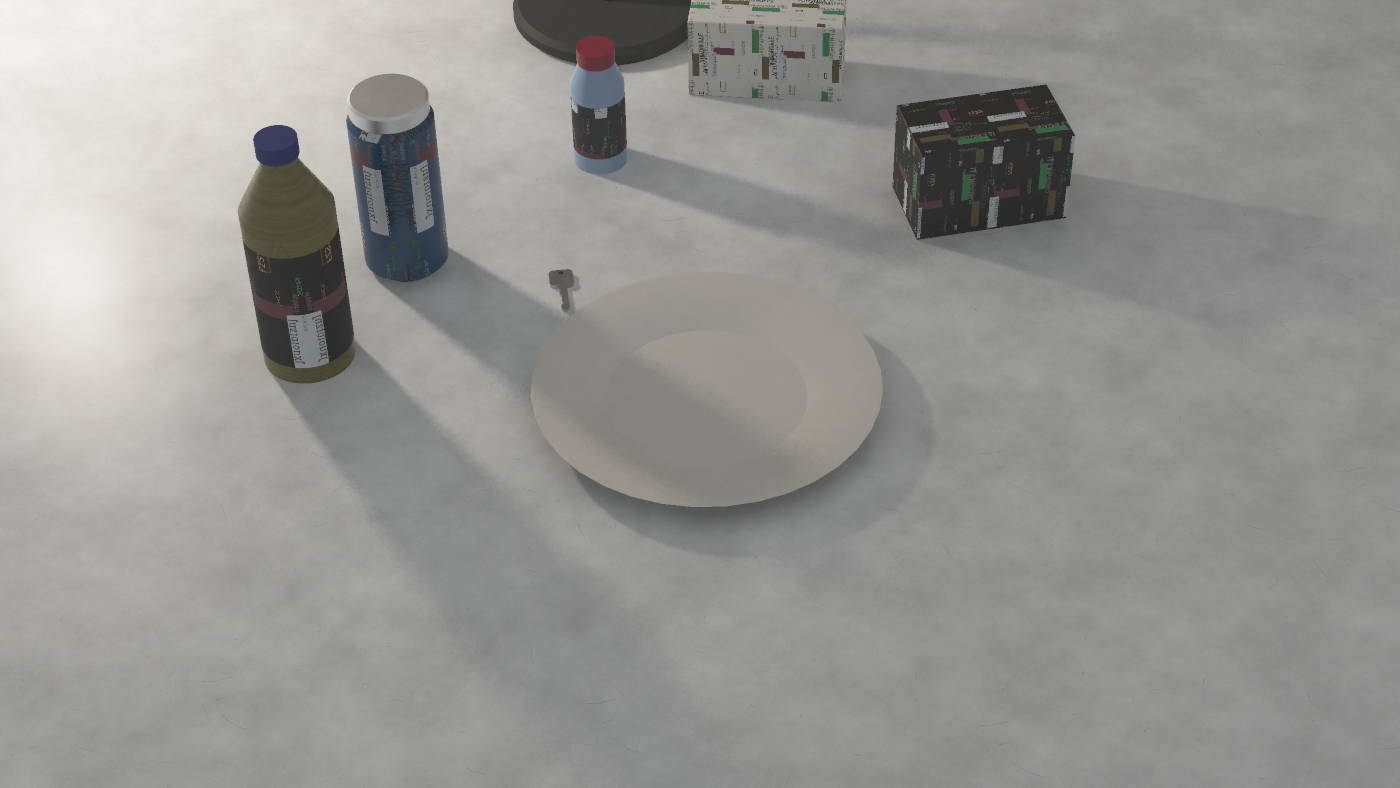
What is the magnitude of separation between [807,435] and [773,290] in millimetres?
152

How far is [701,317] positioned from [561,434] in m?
0.17

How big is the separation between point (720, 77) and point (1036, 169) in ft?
0.98

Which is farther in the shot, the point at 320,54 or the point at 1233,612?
the point at 320,54

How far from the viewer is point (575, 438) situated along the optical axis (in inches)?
66.17

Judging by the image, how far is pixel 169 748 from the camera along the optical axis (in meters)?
1.50

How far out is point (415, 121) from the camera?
68.42 inches

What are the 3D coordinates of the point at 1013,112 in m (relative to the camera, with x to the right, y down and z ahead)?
(0.240, -0.216, 1.846)

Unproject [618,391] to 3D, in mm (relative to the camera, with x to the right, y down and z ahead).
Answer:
(-58, -2, 1730)

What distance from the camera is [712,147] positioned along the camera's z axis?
195.3 centimetres

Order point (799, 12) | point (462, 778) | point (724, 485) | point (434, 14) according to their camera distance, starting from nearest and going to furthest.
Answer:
point (462, 778) < point (724, 485) < point (799, 12) < point (434, 14)

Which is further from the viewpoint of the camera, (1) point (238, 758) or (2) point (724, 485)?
(2) point (724, 485)

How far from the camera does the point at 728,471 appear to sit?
5.454ft

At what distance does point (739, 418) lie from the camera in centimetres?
170.7

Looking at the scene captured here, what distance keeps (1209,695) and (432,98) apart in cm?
85.3

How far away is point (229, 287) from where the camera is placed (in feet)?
6.00

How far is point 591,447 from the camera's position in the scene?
1.68 m
